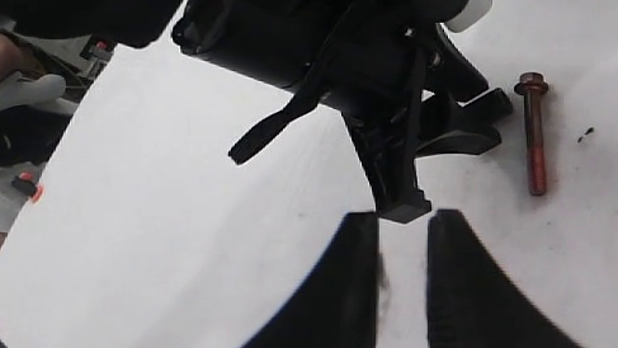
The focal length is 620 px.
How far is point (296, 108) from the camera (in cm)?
25.1
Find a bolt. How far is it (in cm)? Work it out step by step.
Pixel: (533, 88)
Edge pixels: (532, 73), (532, 194)
Size in pixels = 194 - 73 = 121 px
Real size ≈ 7.3 cm
Depth = focal length × real size / size in pixels = 620 × 7.3 / 121 = 37.4 cm
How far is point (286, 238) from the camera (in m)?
0.451
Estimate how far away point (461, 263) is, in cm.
9.6
